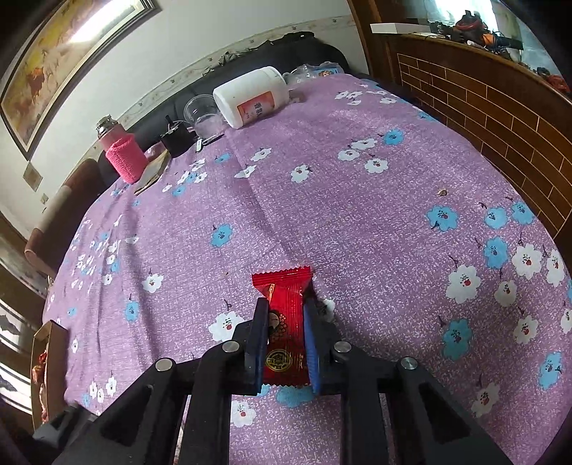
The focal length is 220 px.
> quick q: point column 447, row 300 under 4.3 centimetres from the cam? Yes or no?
no
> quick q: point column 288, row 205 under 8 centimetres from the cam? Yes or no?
no
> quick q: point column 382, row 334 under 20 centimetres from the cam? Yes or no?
yes
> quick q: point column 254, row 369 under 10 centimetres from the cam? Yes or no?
yes
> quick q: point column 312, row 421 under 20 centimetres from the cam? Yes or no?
yes
